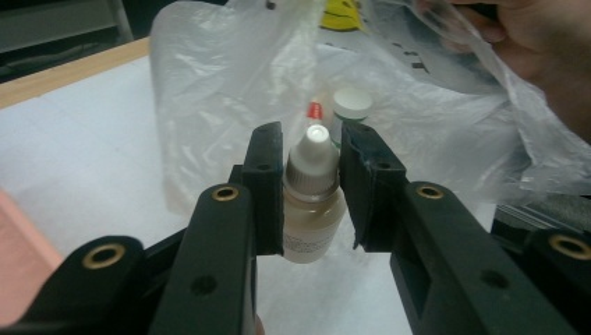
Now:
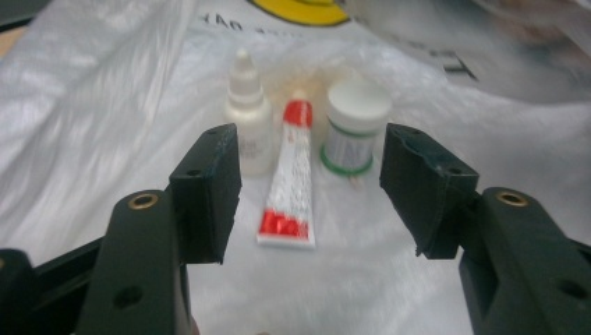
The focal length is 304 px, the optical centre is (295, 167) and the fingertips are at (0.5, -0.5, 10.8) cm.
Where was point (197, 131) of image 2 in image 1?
[249, 130]
